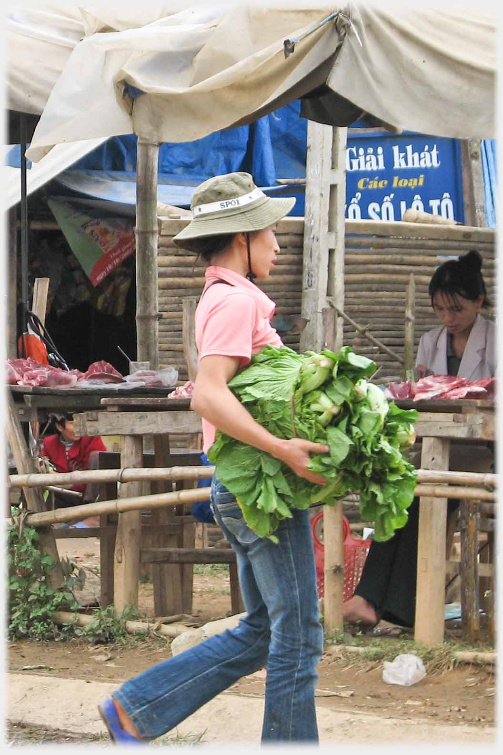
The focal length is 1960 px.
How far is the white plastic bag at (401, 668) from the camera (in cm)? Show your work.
Edges: (382, 670), (426, 670)
Real size ≈ 21.3 cm
Apparent size = 426 - 382 = 44 px
Distance from the camera = focal length × real size / apparent size = 1960 × 21.3 / 44 = 948.8 cm
